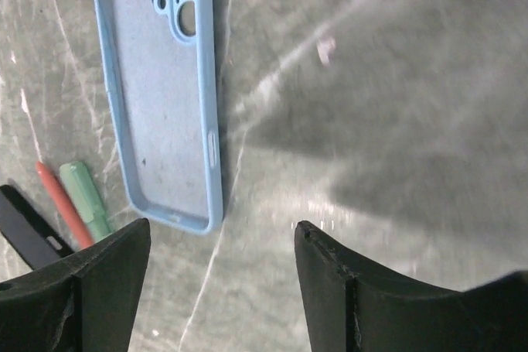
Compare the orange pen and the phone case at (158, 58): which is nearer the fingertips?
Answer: The phone case.
